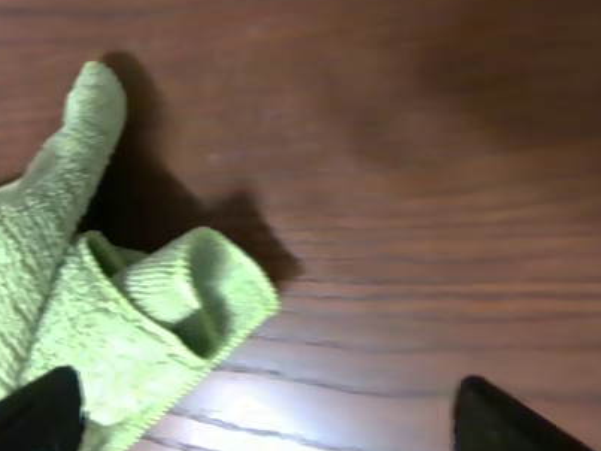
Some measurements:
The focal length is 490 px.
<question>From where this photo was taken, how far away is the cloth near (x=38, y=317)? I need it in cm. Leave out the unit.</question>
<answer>16.4</answer>
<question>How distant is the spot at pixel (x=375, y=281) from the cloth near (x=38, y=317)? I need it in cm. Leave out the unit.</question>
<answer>12.1</answer>
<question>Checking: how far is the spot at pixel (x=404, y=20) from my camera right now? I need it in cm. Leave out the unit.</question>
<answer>17.0</answer>
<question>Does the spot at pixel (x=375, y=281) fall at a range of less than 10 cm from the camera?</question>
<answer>no</answer>
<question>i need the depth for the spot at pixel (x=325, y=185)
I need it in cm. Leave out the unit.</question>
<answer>18.0</answer>
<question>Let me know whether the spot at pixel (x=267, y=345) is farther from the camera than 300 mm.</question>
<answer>no</answer>
